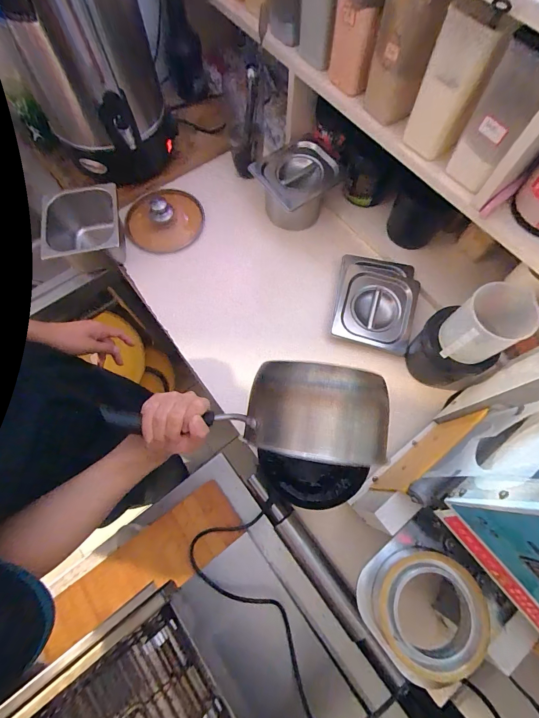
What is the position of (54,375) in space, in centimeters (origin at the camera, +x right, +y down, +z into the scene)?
(-29.9, 2.3, 46.4)

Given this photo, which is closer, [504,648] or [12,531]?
[12,531]

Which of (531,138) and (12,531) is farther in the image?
(531,138)

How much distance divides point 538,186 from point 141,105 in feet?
2.83

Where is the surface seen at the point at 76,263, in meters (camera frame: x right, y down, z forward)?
(-0.438, -0.217, 0.758)

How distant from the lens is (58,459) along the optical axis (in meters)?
0.45

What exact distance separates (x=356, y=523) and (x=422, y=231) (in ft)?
1.99

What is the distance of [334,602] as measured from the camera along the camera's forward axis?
1.727ft

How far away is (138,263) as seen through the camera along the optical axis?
0.79 meters

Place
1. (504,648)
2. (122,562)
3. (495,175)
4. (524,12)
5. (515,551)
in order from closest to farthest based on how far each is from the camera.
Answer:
(515,551), (524,12), (504,648), (495,175), (122,562)

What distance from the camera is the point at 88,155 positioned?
789 millimetres

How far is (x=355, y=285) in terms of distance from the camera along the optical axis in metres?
0.73

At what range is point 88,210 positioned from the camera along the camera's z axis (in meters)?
0.79

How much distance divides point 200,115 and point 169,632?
1.13 m

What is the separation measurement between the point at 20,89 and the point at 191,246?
507 millimetres

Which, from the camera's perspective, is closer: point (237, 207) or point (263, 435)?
point (263, 435)

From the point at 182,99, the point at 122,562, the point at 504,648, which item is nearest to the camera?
the point at 504,648

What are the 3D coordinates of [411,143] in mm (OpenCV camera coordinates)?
(244, -371, 575)

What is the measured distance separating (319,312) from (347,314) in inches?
2.42

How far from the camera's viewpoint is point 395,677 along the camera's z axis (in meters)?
0.48

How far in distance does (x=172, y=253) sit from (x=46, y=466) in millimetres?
555

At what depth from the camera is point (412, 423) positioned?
648mm

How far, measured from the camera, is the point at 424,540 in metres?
0.43
